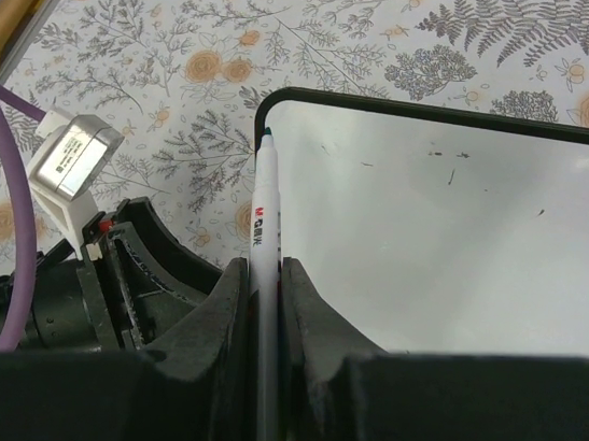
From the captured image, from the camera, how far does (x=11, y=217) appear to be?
468 mm

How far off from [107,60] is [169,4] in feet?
0.310

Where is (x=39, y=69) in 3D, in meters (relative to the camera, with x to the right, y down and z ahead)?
(-0.302, -0.179, 0.528)

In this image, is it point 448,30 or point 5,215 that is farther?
point 5,215

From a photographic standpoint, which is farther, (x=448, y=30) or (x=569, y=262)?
(x=448, y=30)

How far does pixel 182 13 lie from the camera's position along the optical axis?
503mm

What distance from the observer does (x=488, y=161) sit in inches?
8.64

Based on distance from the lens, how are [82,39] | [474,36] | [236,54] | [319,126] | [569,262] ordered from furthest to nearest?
1. [82,39]
2. [236,54]
3. [474,36]
4. [569,262]
5. [319,126]

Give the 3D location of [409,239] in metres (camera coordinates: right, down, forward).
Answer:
(0.060, 0.010, 0.248)

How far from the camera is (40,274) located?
0.255 m

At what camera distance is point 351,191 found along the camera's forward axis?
0.238 metres

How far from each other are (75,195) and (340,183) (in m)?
0.138

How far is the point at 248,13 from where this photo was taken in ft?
1.580

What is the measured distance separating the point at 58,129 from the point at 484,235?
0.226 m

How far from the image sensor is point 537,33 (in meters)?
0.402

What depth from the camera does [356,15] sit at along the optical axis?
0.450m

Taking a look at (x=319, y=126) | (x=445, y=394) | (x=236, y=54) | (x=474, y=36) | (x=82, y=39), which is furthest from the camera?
(x=82, y=39)

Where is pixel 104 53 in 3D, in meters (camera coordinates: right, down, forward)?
(-0.215, -0.190, 0.511)

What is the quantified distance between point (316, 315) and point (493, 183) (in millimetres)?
160

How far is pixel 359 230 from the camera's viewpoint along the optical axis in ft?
0.816

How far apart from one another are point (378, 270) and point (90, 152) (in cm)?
16.7

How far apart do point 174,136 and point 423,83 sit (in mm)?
238

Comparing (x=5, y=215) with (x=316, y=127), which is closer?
(x=316, y=127)
